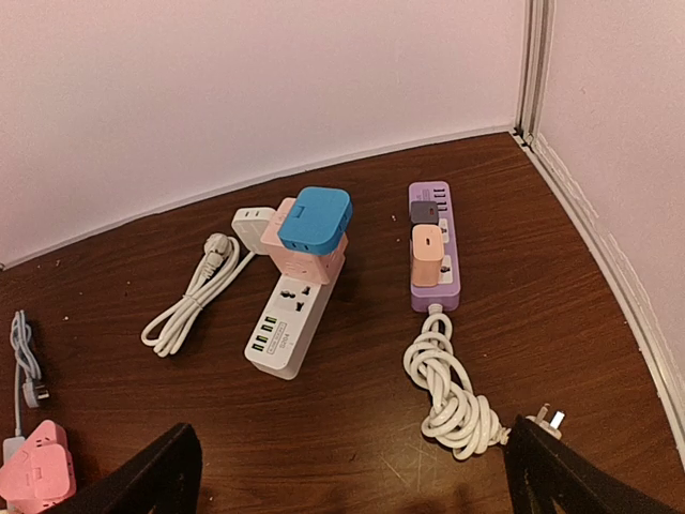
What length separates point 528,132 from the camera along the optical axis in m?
0.527

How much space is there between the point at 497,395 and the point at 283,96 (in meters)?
0.446

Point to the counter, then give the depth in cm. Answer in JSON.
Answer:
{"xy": [353, 428], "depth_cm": 30.5}

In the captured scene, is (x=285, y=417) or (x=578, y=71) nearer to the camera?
(x=285, y=417)

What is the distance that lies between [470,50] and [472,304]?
0.351 meters

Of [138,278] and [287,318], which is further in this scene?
[138,278]

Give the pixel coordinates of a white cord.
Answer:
(193, 295)

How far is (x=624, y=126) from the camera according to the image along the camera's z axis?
31.5 centimetres

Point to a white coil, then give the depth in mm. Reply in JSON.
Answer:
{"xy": [455, 391], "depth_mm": 275}

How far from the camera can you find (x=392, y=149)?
527mm

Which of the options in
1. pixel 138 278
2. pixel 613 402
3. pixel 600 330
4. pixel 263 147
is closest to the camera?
pixel 613 402

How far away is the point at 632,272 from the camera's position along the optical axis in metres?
0.334

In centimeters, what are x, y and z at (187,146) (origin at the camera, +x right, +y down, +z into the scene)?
(-24.2, -16.4, 49.7)

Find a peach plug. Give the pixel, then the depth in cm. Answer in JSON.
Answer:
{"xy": [427, 254], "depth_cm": 31.4}

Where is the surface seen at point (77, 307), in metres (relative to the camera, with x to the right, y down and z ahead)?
(-0.426, 0.084, 0.459)

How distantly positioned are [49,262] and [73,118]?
312 mm

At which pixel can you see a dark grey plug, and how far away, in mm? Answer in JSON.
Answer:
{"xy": [425, 212], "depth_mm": 353}

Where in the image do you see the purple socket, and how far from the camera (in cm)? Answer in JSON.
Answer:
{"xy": [435, 298], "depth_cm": 33.9}

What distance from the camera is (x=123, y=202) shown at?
0.550 m

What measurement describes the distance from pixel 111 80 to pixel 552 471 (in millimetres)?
572

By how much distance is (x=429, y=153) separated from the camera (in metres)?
0.507

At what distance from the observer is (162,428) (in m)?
0.328

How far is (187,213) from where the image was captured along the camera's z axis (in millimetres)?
529
